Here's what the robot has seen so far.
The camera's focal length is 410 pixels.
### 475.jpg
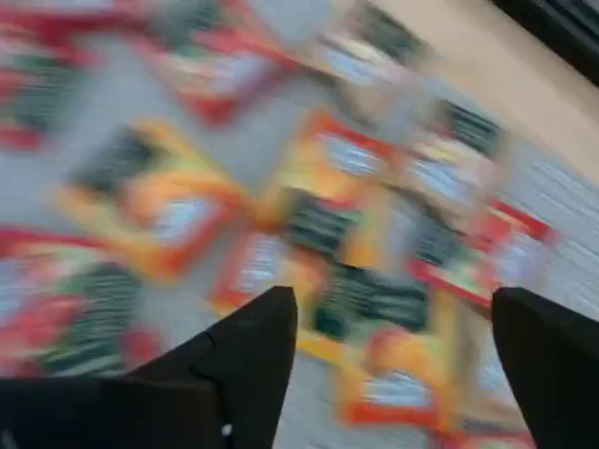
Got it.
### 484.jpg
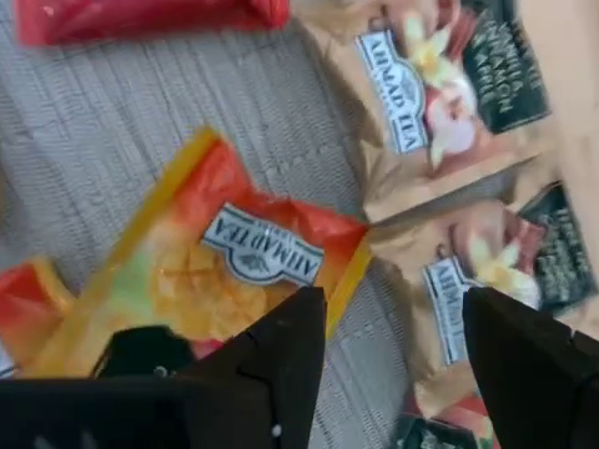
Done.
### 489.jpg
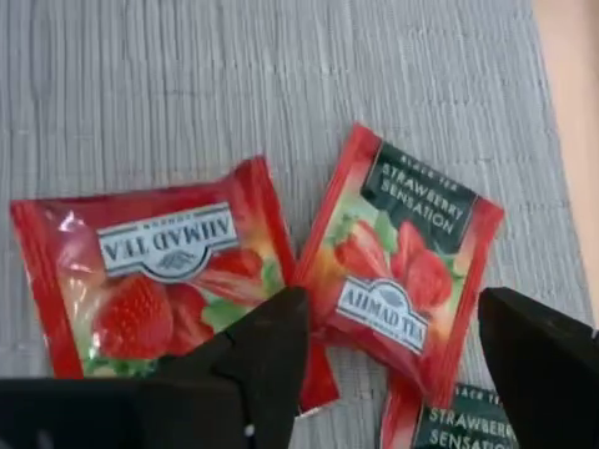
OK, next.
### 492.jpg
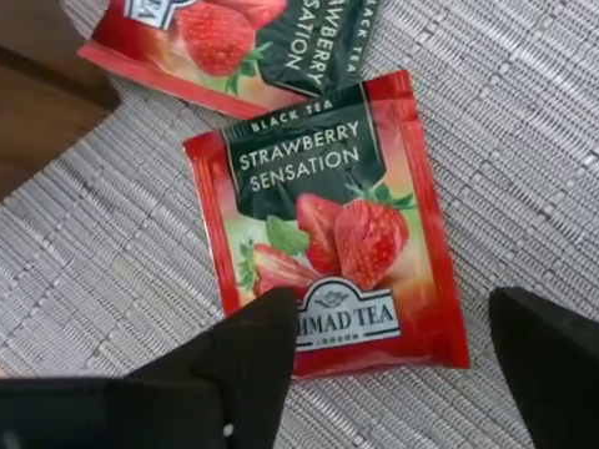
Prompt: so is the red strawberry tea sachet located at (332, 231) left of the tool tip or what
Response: Yes

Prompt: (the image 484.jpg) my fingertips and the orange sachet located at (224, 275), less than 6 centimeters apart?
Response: Yes

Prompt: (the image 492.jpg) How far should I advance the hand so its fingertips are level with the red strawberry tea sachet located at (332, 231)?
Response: 0.6 centimeters

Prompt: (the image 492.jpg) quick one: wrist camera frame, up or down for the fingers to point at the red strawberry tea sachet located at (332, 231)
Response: Up

